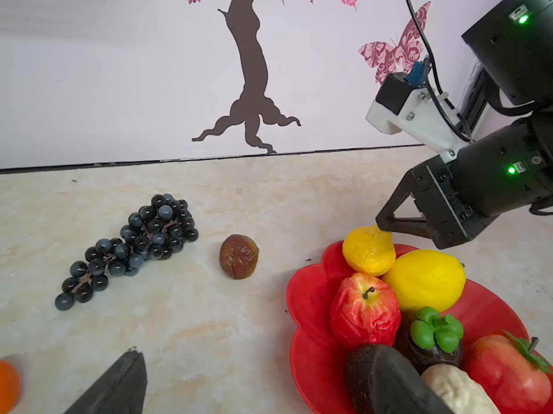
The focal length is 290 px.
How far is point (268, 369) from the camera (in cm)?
29.5
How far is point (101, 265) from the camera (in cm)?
33.8
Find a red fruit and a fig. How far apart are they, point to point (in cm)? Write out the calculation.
Red fruit: at (366, 316), depth ≈ 27.7 cm
Fig: at (240, 251), depth ≈ 35.8 cm
Offset in the image plane ≈ 13.1 cm
Depth offset = 35.8 - 27.7 = 8.1 cm
Total distance = sqrt(offset in the image plane^2 + depth offset^2) = sqrt(13.1^2 + 8.1^2) = 15.4 cm
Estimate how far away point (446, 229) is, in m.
0.233
